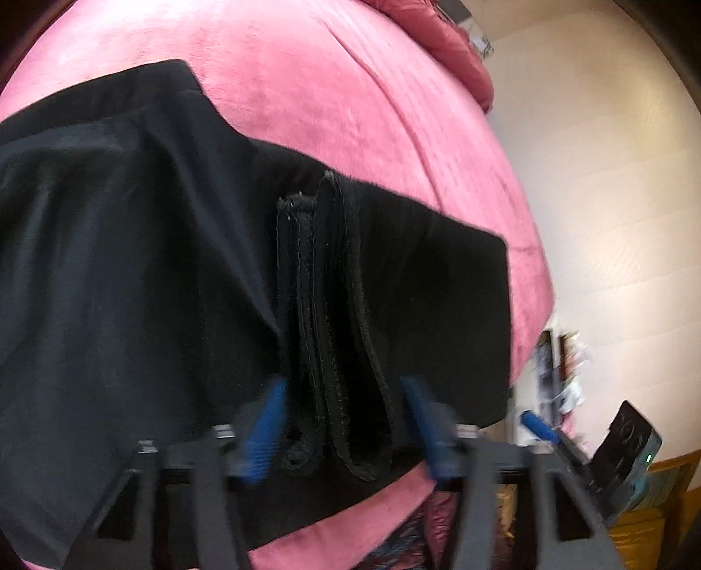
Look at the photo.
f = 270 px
i need the depth for point [546, 240]
=> ~55.2 in
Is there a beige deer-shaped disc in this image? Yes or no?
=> No
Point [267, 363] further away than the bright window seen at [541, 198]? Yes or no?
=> No bright window in this image
Give a pixel on a pink bed cover, and its distance along the optical axis in inches.
=> [350, 96], 8.8 in
